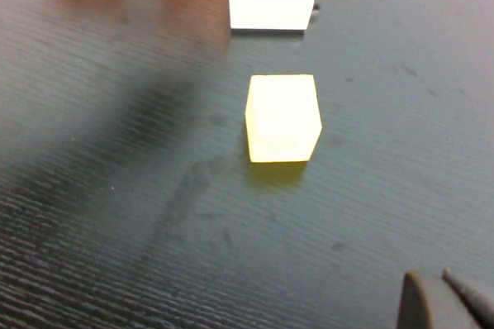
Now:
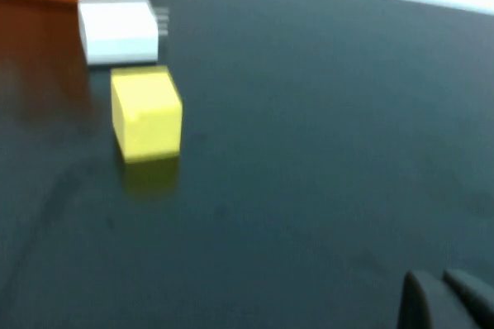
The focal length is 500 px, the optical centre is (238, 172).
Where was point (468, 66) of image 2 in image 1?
out of view
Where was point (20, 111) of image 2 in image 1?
[157, 84]
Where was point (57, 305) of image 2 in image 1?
[166, 326]
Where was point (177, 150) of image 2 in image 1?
[306, 159]
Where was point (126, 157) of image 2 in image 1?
[253, 159]
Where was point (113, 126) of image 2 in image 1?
[245, 117]
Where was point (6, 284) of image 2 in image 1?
[124, 294]
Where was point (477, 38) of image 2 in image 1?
out of view
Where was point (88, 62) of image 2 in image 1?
[231, 26]
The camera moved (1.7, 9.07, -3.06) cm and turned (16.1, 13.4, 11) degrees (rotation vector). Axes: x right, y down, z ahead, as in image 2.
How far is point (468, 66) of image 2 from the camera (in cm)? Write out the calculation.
In image 1: out of view, so can't triangulate
Depth by eye: about 49.3 cm
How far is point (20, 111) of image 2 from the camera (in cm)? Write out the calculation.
In image 1: (157, 84)
Lens distortion: small
Corrected for the turn = (157, 84) rotated by (-16.1, -13.4, -11) degrees = (28, 254)
Shift in y = 254 - 111 = 143 px
Pixels from centre = 254 - 172 = 82 px
Depth = (focal length * move down - pixels from centre * move ahead) / shift = (500 * 9.07 - 82 * (-3.06)) / 143 = (4535 - (-250.92)) / 143 = 4785.92 / 143 = 33.5 cm
